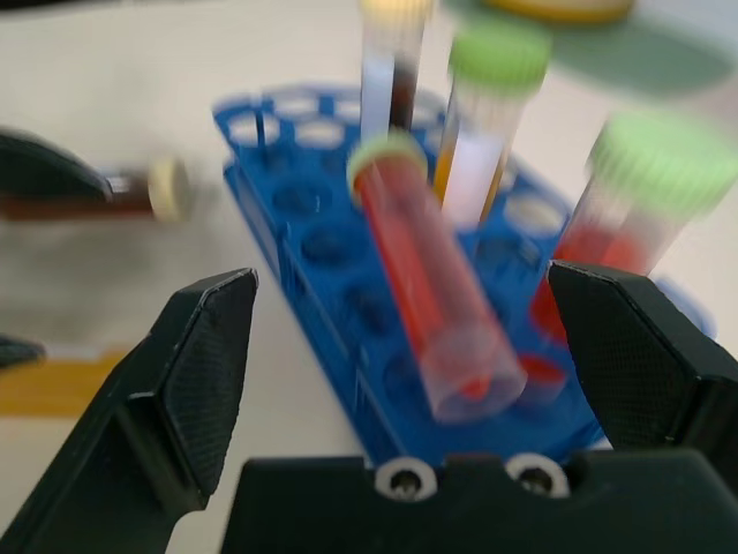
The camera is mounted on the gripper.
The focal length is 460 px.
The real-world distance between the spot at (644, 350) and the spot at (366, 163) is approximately 14.1 cm.
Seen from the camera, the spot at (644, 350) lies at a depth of 7.0 cm.
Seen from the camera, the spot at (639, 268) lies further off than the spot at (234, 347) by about 4.0 cm.
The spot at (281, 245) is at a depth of 19.3 cm.
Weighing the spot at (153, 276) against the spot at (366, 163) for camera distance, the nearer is the spot at (366, 163).
